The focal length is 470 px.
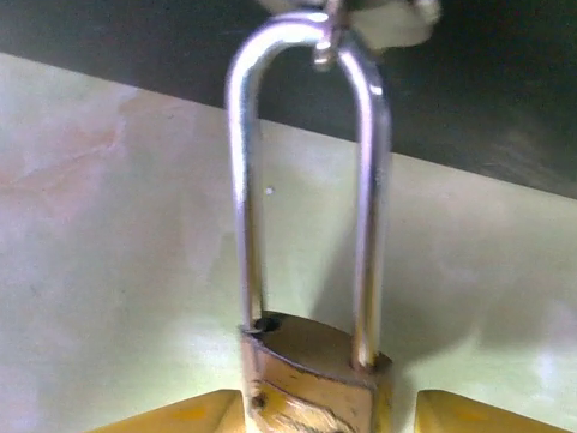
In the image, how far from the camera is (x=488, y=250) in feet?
0.34

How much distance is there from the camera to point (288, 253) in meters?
0.11

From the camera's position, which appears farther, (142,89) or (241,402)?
(142,89)

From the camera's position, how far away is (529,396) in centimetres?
9.7

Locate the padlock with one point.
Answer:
(314,404)

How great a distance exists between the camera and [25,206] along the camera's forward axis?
0.12 metres

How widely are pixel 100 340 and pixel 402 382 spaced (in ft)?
0.24

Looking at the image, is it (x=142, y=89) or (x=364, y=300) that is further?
(x=142, y=89)

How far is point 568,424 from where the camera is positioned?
9.5 centimetres

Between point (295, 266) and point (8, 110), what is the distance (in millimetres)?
88

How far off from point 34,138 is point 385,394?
0.356 feet

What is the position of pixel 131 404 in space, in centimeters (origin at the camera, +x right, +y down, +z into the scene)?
(-3.7, 4.4, 11.1)

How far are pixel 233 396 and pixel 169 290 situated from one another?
38mm

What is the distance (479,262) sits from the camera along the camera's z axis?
4.12 inches

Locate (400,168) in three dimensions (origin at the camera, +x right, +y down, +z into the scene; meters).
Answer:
(0.027, -0.011, 0.112)

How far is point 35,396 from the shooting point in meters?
0.12

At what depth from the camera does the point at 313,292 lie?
4.30 inches

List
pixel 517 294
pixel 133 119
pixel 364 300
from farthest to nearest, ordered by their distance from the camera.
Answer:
pixel 133 119, pixel 517 294, pixel 364 300
